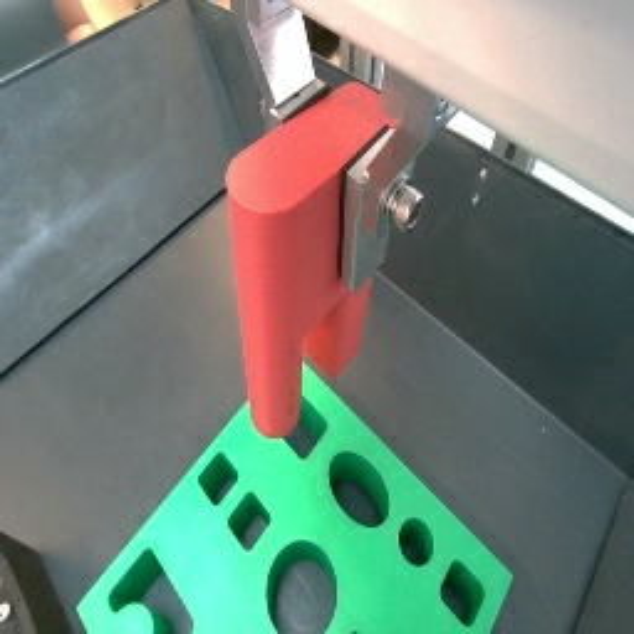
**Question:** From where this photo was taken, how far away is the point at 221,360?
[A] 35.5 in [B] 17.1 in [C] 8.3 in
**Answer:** [B]

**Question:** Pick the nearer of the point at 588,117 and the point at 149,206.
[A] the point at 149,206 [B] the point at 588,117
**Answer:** [B]

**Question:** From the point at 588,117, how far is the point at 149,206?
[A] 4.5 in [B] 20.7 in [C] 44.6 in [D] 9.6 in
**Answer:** [B]

